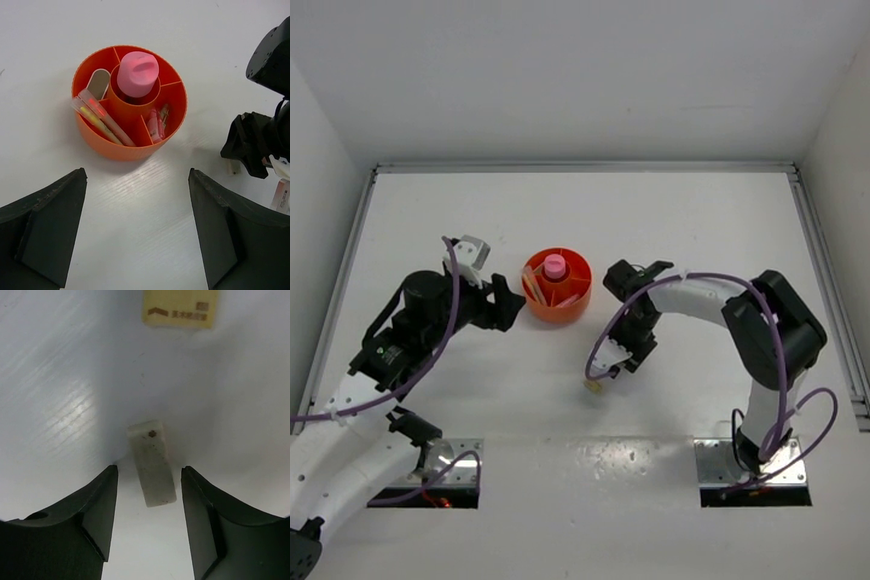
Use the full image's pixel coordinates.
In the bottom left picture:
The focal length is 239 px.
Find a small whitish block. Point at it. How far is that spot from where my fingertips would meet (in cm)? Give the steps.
Where the fingertips would meet: at (148, 472), depth ≈ 14.9 cm
Small whitish block: at (151, 463), depth ≈ 13.9 cm
Ahead = object depth - fingertip depth = 13.9 - 14.9 = -1.0 cm
Right of the fingertips ≈ 0.2 cm
Down from the fingertips ≈ -0.6 cm
Distance = √(ahead² + right² + down²) = √((-1.0)² + 0.2² + (-0.6)²) = 1.2 cm
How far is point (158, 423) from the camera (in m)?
0.14
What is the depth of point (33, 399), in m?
0.13
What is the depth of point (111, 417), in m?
0.14
